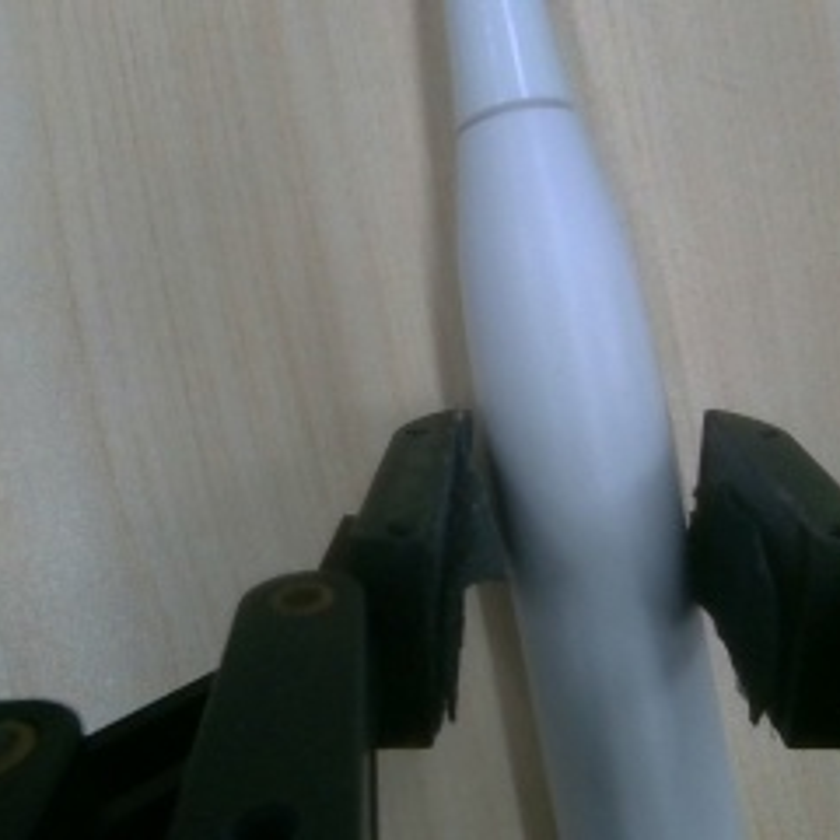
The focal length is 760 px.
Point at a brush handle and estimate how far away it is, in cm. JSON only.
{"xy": [568, 386], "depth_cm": 8.6}
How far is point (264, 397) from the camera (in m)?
0.112
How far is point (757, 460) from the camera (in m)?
0.082
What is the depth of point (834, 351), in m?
0.121
